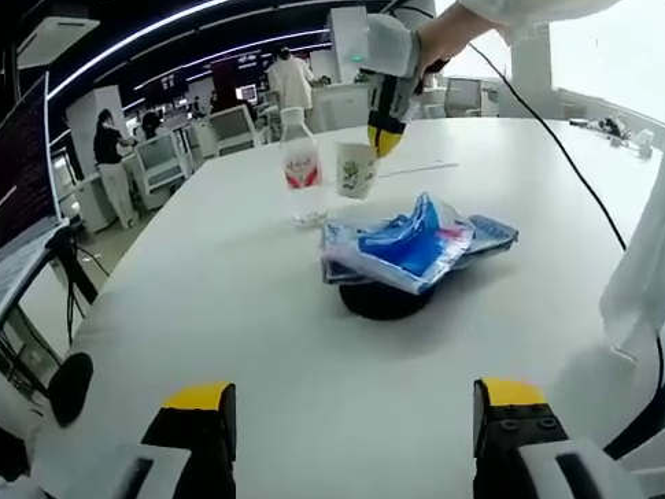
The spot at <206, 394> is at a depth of 9.4 cm.
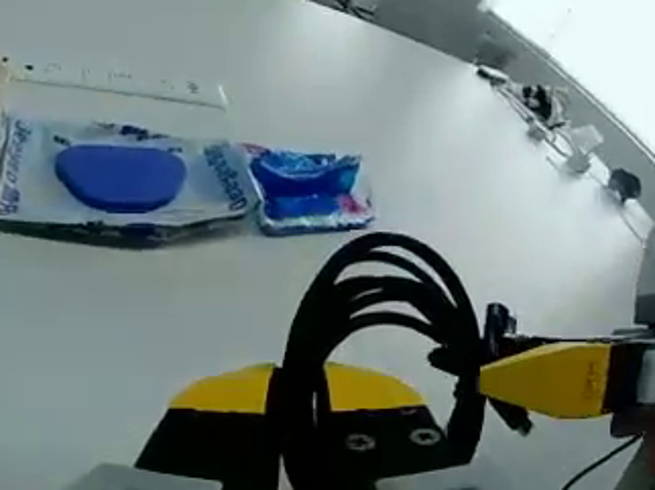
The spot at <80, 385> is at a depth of 20.9 cm.
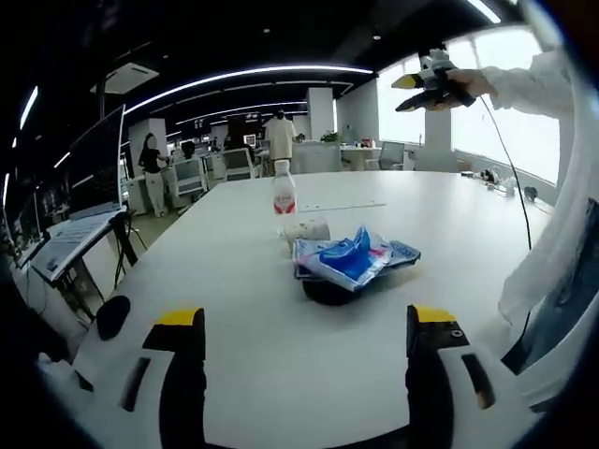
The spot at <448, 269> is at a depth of 29.8 cm.
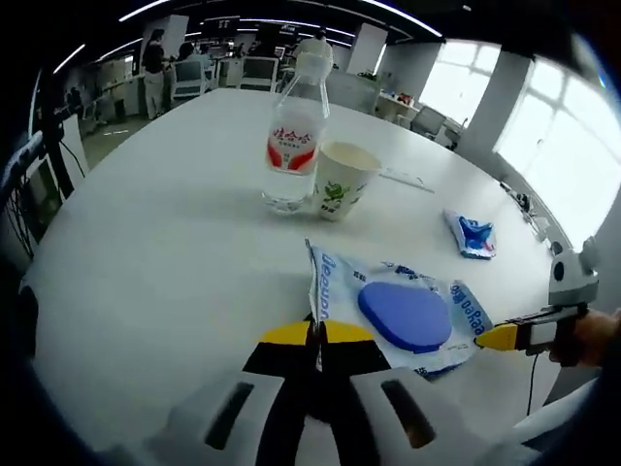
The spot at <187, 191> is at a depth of 22.8 cm.
